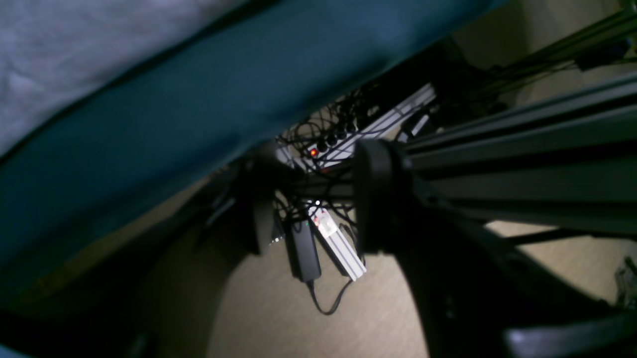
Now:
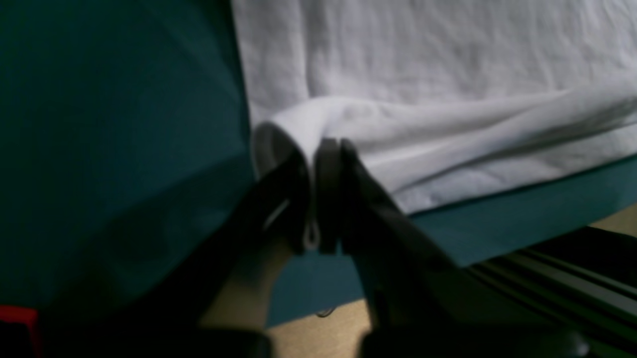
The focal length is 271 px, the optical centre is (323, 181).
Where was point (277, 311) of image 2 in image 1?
[15, 241]
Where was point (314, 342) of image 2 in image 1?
[334, 342]
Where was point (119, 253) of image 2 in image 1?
out of view
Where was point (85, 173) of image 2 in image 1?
out of view
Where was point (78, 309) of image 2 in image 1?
out of view
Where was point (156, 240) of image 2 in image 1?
out of view
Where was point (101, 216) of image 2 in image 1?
out of view
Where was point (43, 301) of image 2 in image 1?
out of view
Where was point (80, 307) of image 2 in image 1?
out of view
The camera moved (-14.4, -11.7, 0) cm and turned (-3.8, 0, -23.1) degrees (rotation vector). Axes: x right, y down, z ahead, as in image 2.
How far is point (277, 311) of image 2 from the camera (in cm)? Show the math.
Match in image 1: (15, 241)
Lens distortion: too large to triangulate
Depth by eye ≈ 14.6 cm
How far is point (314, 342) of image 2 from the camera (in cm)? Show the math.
Match in image 1: (334, 342)
Lens distortion: small
With the camera's turn undone = (334, 342) rotated by (3.8, 0, 23.1) degrees = (275, 311)
Parallax in x = 275 - 314 = -39 px
Pixels from centre = 275 - 323 = -48 px
Depth = (focal length * move right - pixels from centre * move ahead) / parallax = (271 * (-14.4) - (-48) * 0) / (-39) = (-3902.4 - 0) / (-39) = -3902.4 / (-39) = 100.1 cm
